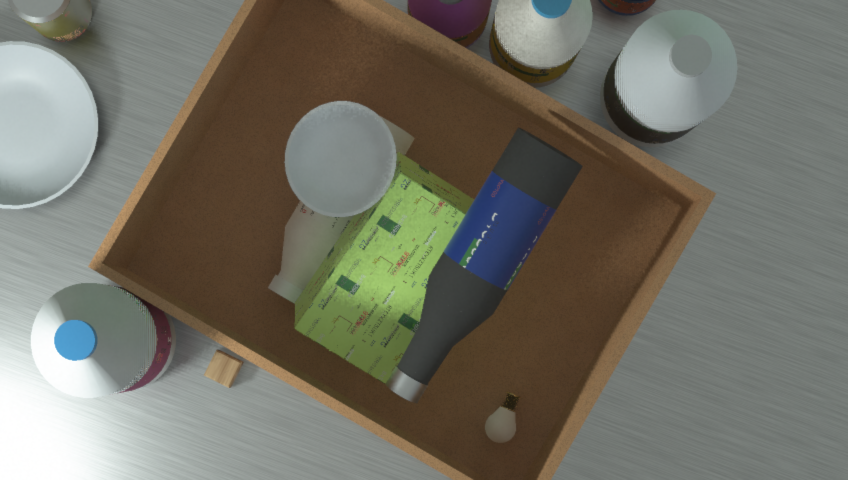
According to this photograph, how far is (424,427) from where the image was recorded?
209.7cm

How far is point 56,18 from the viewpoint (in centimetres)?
198.4

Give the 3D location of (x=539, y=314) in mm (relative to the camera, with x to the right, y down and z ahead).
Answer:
(99, 64, 2101)

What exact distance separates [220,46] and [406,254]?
225mm

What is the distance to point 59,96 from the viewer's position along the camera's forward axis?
2.103 m

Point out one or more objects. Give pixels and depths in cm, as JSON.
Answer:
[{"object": "bowl", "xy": [340, 159], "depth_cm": 200.7}, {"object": "cube", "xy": [223, 368], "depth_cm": 207.7}]

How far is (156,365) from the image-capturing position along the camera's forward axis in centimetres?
199.3

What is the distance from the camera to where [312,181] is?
2.009 m

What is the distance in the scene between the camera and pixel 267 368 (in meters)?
1.932

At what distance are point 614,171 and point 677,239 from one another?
7.05 inches

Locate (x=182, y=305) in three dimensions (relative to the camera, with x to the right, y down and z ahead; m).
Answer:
(-0.199, 0.054, 2.018)

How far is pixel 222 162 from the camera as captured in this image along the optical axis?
210.5 centimetres

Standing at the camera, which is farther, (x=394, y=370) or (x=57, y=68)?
(x=57, y=68)

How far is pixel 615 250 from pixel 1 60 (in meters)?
0.550

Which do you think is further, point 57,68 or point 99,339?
point 57,68

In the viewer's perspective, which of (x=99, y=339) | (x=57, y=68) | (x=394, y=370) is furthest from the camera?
(x=57, y=68)

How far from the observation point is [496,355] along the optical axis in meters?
2.100

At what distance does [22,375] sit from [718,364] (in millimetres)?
597
